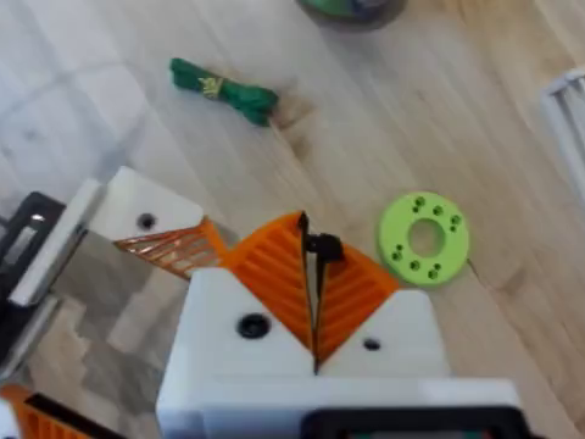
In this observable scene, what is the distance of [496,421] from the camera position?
101mm

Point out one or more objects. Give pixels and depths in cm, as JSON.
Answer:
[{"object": "vegetable", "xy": [221, 89], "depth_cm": 41.4}, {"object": "screw", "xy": [323, 249], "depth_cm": 18.1}]

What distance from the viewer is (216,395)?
10.9 centimetres

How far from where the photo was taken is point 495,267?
43.9 cm

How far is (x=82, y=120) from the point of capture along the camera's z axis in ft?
1.381

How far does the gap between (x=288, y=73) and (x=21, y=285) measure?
1.022 ft

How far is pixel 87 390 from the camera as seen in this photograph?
0.399 m

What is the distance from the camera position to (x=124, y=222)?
0.242 metres

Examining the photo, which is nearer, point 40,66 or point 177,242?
point 177,242

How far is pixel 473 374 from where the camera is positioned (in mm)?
425

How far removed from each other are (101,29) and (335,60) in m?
0.228

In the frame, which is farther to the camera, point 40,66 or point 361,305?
point 40,66

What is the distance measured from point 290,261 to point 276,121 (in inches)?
11.33

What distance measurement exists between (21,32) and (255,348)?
1.436 ft

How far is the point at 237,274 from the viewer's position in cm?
16.5

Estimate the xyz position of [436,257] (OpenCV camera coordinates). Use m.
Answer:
(0.135, 0.036, 0.414)

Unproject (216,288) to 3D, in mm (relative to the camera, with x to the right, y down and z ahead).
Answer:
(-26, 24, 155)

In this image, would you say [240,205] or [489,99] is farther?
[489,99]
